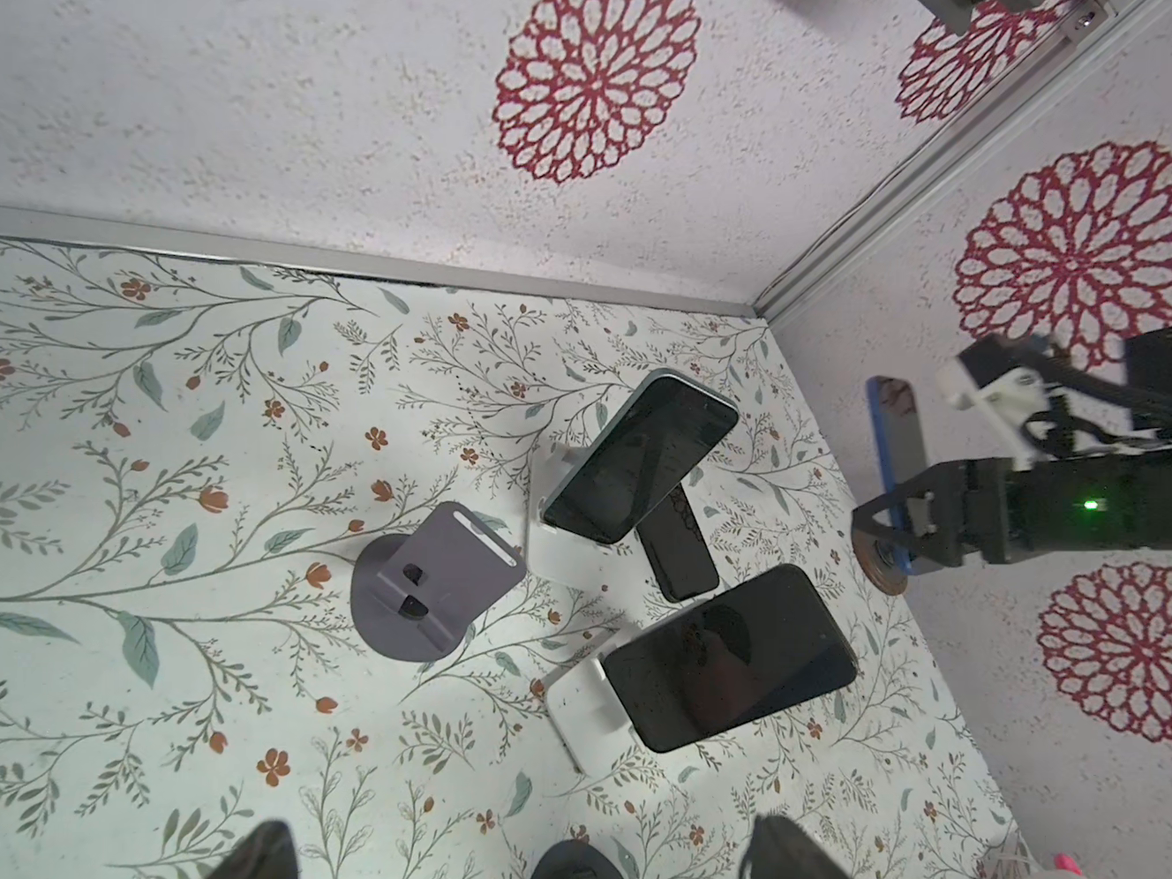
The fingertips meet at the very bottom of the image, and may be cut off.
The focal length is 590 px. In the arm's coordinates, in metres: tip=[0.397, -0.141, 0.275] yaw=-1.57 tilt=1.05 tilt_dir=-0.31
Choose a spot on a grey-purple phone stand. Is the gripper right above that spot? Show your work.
Grey-purple phone stand: pixel (432, 575)
Where the gripper would land: (275, 864)
Offset right in the image: about 0.048 m
Offset up in the image: about 0.133 m
Image right, in the arm's axes = (cos(yaw), sin(yaw)) = (cos(-1.57), sin(-1.57)) = (0.001, -1.000)
Image up, in the arm's axes = (-sin(yaw), cos(yaw)) = (1.000, 0.001)
Move = offset right * image right + offset up * image up = 0.048 * (0.001, -1.000) + 0.133 * (1.000, 0.001) = (0.133, -0.048) m
Goal = tip + move = (0.397, -0.141) + (0.133, -0.048) = (0.530, -0.189) m
Distance to move = sqrt(0.133^2 + (-0.048)^2) = 0.141 m
Lined up (within 0.02 m)? 0.141 >= 0.02, so no
